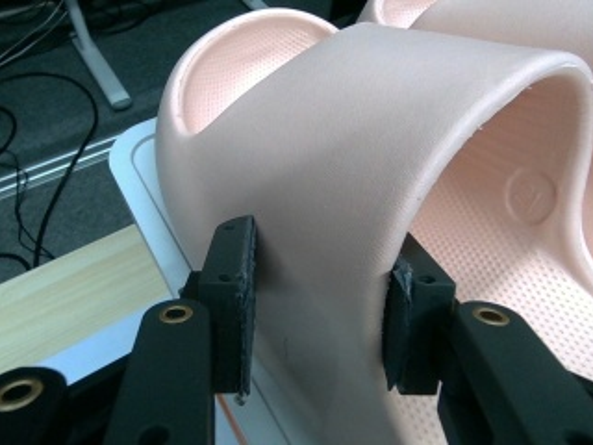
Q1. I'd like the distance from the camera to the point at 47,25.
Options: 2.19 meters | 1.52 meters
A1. 1.52 meters

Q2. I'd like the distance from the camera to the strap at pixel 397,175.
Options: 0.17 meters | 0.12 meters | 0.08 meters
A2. 0.08 meters

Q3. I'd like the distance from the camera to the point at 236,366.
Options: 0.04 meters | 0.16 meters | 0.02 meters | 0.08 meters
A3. 0.08 meters

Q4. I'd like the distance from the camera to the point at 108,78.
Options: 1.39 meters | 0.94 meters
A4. 1.39 meters

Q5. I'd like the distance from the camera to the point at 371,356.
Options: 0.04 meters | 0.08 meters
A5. 0.08 meters

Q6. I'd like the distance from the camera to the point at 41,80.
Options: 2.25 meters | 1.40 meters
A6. 1.40 meters

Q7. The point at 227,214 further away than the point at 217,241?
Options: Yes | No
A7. Yes

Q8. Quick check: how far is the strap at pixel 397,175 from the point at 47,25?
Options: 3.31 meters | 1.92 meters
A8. 1.92 meters

